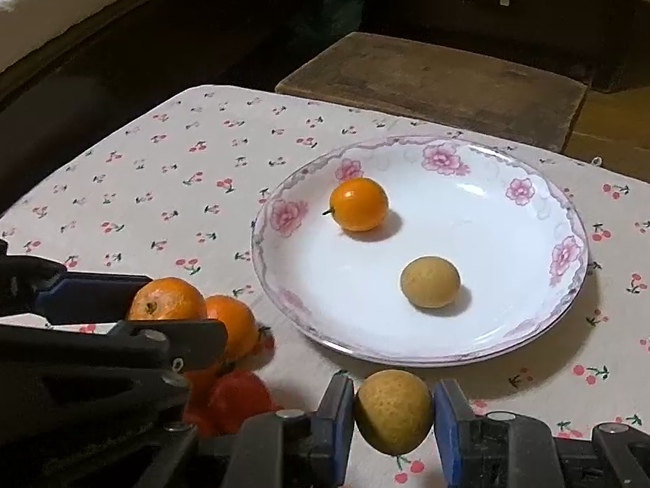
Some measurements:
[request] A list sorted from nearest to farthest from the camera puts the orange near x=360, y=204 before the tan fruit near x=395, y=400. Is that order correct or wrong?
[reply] wrong
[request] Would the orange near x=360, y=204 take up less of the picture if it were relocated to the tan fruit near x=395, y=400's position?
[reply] no
